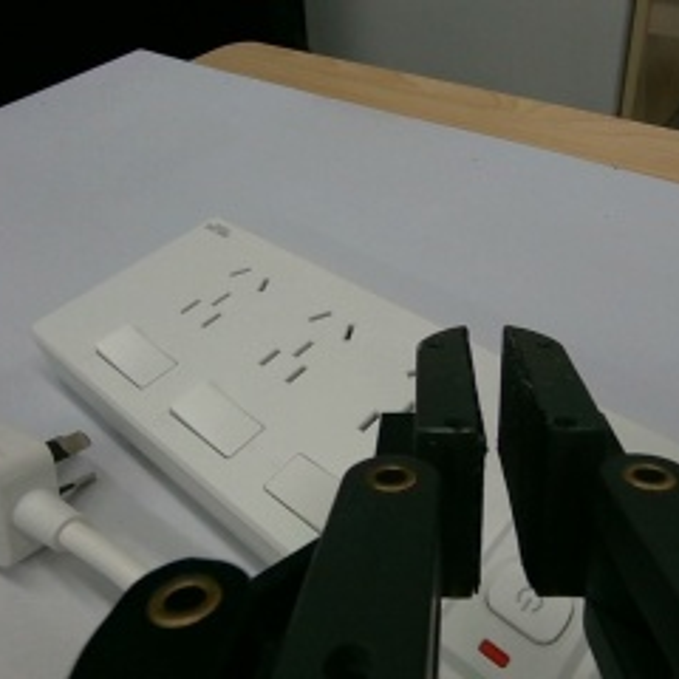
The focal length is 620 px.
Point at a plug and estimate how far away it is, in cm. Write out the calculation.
Location: (7, 516)
Endpoints: (24, 559), (44, 442)
Apparent size = √((44 − 24)² + (559 − 442)²) = 119 px
True size ≈ 3.3 cm
Distance from the camera = focal length × true size ÷ apparent size = 620 × 3.3 ÷ 119 = 17.2 cm
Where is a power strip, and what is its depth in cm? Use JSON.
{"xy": [230, 352], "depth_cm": 19.9}
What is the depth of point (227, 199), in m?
0.316
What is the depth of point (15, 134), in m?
0.394
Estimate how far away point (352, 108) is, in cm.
38.5
